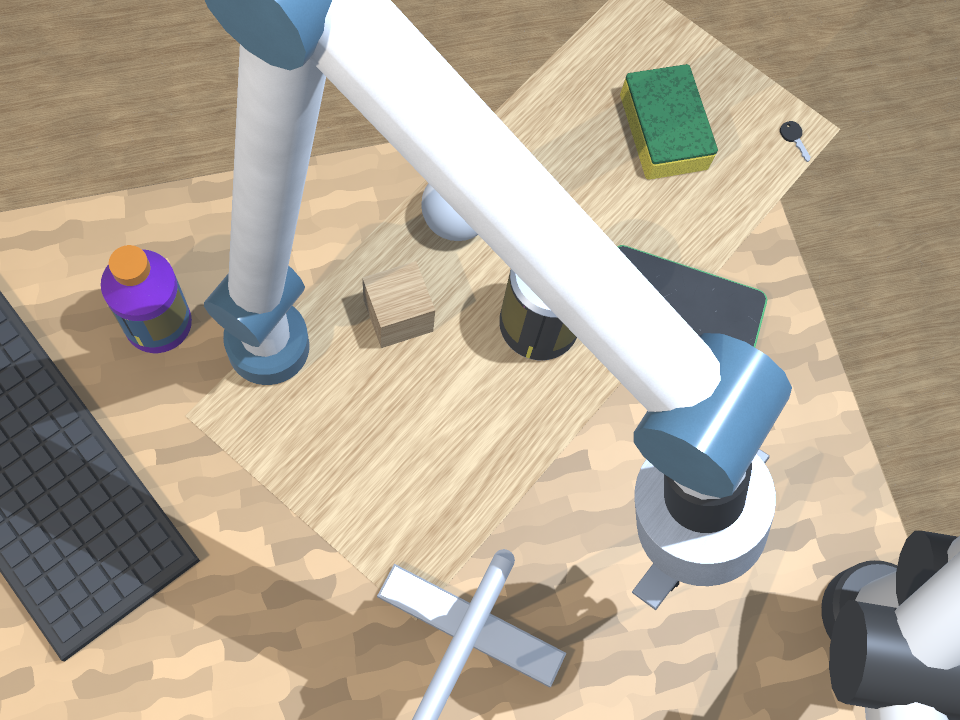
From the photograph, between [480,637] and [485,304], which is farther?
[485,304]

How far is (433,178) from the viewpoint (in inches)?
19.81

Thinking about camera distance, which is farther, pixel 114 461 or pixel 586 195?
pixel 586 195

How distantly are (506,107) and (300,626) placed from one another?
0.535 m

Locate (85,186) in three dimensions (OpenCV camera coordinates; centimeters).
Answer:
(-69.7, -30.6, 202.1)

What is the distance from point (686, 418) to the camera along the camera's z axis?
0.535 metres

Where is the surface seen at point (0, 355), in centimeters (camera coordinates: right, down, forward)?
(-41.4, -0.4, 98.7)

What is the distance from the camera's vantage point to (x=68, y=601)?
3.016 feet

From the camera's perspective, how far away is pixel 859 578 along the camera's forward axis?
95.6cm

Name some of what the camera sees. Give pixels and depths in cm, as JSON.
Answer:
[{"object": "key", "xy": [794, 136], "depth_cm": 114.0}, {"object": "bottle", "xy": [146, 299], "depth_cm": 92.9}]

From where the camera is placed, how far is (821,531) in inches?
39.52

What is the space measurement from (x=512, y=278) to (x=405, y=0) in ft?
4.655

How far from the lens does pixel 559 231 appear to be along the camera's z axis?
0.507 m

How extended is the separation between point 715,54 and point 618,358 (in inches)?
28.87

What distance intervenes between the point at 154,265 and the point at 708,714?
58.4 cm

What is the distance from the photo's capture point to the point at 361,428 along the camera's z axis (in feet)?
3.296

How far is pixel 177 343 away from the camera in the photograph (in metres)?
1.015

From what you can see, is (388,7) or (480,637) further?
(480,637)
